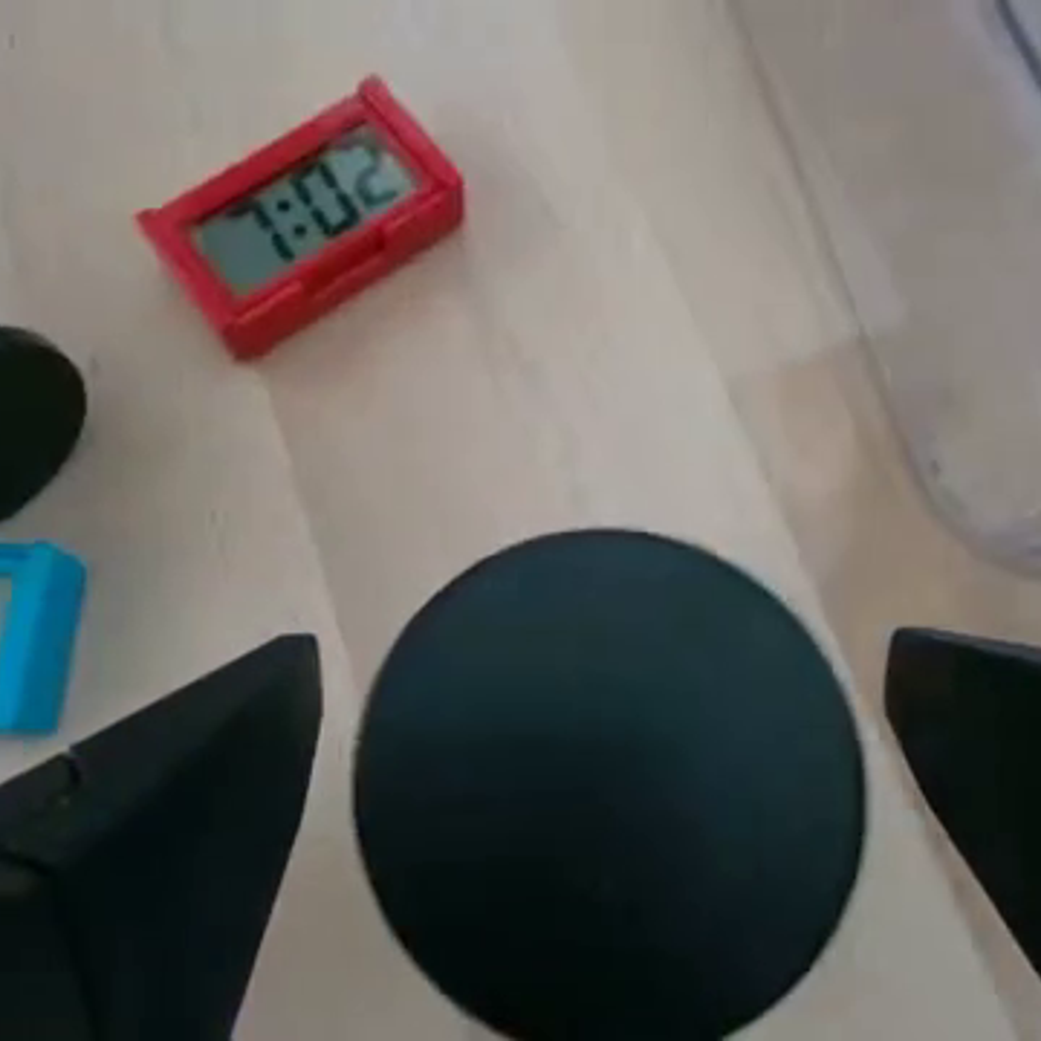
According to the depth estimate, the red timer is 20.2 centimeters from the camera.
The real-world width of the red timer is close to 3.7 centimeters.
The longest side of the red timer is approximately 6.1 centimeters.
